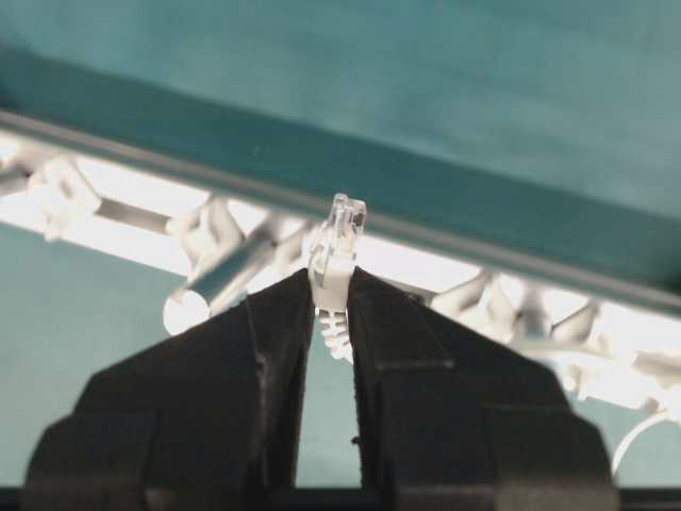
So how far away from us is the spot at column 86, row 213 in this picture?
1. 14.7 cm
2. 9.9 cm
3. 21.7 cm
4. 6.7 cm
3
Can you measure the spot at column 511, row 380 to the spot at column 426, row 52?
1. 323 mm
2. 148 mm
2
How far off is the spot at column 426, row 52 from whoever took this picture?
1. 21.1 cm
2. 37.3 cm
1
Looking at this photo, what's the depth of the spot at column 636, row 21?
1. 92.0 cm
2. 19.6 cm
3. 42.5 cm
2
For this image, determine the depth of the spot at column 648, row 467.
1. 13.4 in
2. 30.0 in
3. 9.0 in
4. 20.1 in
3
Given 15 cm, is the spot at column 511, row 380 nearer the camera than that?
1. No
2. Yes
2
